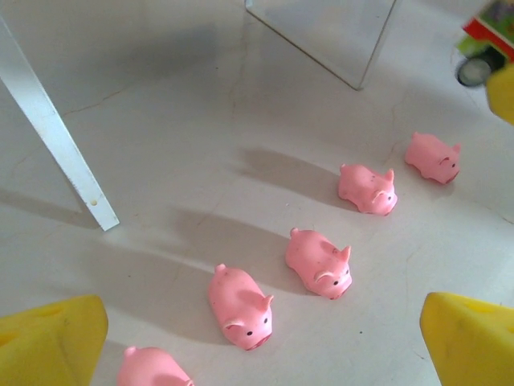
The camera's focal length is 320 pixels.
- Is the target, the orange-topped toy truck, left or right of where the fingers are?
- Right.
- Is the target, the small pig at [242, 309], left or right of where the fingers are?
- Left.
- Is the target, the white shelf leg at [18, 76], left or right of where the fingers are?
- Left.
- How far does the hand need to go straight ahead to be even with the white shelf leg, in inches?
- 2.5 in.
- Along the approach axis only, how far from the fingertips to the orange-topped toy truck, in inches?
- 2.6 in.
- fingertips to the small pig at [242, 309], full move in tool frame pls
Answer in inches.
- Left 0.4 in / down 2.4 in / forward 2.3 in.
